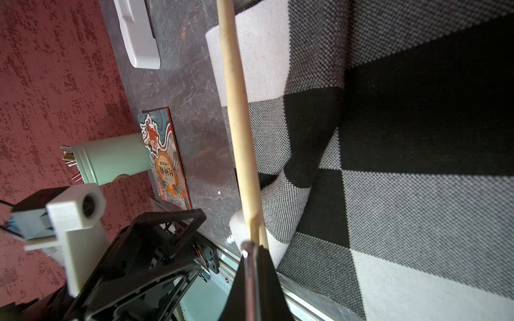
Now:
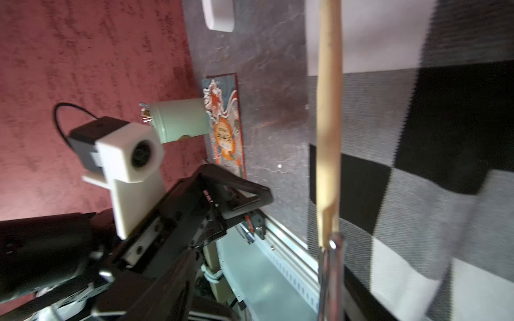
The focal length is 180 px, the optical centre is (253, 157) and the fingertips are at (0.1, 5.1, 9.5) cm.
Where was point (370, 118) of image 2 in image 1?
[269, 139]
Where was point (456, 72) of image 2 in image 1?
[306, 98]
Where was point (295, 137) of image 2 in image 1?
[227, 163]
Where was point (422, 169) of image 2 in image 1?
[306, 178]
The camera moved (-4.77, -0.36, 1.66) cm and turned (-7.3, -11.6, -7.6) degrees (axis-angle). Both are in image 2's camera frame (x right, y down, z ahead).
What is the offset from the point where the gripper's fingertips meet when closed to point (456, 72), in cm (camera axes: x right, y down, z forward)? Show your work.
Same point in image 1: (306, 98)
Lens distortion: small
With the camera's turn undone = (306, 98) rotated by (7.3, 11.6, 7.6) degrees = (363, 76)
Shift in x = 363 - 456 = -93 px
Pixels from centre = 363 - 253 = 110 px
Depth = (focal length · move right - pixels from centre · move ahead) / shift = (180 · (-4.77) - 110 · 1.66) / (-93) = (-858.6 - 182.6) / (-93) = -1041.2 / (-93) = 11.2 cm
Right of the camera ≈ 12.6 cm
Down from the camera ≈ -4.9 cm
Offset = (right, down, depth) - fingertips = (12.6, -4.9, 11.2) - (0.1, 5.1, 9.5) = (12.5, -10.0, 1.7) cm
Would the fingertips close on that exact spot? no
